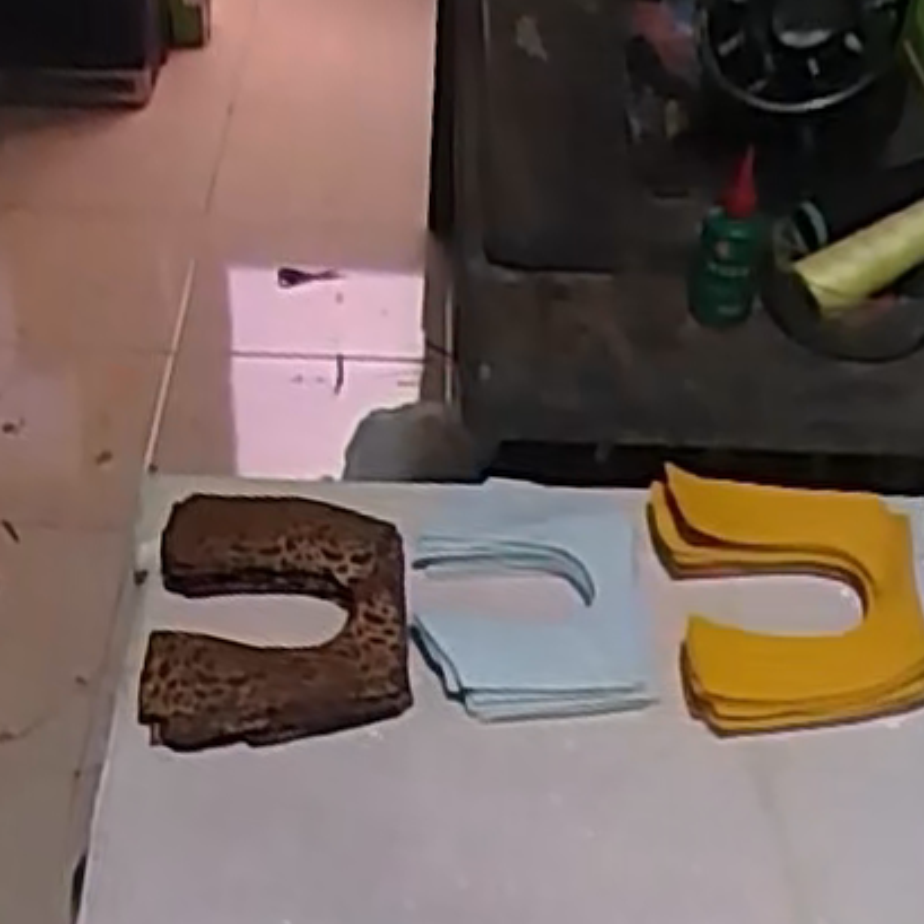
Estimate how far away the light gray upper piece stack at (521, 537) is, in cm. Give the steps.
Endpoints: (412, 608), (649, 608)
Actual span ≈ 12.6 cm
Apparent span = 649 - 412 = 237 px
Focal length ≈ 1580 px
Distance = focal length × actual span / apparent span = 1580 × 12.6 / 237 = 84.0 cm
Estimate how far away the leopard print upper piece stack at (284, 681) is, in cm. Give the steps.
Endpoints: (138, 686), (411, 686)
Actual span ≈ 14.4 cm
Apparent span = 411 - 138 = 273 px
Distance = focal length × actual span / apparent span = 1580 × 14.4 / 273 = 83.3 cm
